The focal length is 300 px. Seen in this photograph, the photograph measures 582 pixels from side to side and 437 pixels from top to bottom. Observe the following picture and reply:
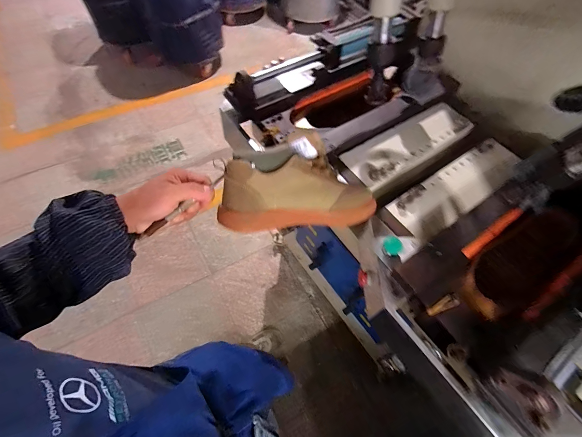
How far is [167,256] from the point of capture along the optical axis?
1574 millimetres

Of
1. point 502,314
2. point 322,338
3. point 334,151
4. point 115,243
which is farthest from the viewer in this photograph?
point 322,338

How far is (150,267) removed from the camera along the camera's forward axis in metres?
1.538

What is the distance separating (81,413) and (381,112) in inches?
32.95

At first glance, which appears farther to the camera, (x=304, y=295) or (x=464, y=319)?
(x=304, y=295)

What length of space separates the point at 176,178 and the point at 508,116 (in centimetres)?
92.9

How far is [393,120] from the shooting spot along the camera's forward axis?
81.7cm

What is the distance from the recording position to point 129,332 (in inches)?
54.13

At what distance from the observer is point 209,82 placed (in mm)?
2344

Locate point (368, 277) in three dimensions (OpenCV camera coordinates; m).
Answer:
(0.174, 0.131, 0.664)

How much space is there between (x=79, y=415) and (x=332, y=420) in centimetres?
119.0

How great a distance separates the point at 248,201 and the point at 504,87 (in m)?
0.848

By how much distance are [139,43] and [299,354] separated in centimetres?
251.1

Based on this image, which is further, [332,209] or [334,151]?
[334,151]

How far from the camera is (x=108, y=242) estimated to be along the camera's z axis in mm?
398

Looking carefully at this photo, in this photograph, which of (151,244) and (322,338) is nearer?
(322,338)

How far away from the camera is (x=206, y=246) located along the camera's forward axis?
5.281ft

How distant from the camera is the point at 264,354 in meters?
0.828

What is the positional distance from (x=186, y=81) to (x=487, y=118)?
2156mm

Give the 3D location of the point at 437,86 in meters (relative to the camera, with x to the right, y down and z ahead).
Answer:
(0.379, -0.342, 0.771)

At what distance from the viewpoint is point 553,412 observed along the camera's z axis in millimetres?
419

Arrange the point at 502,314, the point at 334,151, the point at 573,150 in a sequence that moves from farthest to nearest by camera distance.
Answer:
the point at 334,151
the point at 502,314
the point at 573,150

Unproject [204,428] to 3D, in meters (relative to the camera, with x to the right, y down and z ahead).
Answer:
(-0.104, 0.255, 0.361)
